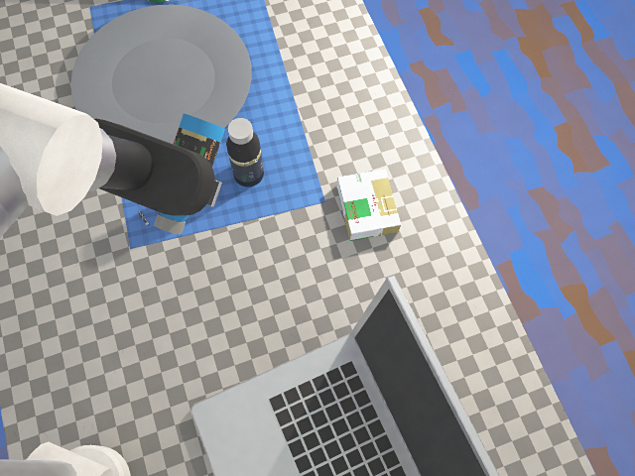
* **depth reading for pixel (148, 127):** 86cm
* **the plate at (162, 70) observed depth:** 90cm
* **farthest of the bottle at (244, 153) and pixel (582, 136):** pixel (582, 136)
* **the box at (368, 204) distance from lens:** 80cm
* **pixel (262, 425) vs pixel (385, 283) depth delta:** 13cm
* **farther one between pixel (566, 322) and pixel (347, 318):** pixel (566, 322)
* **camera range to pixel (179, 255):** 80cm
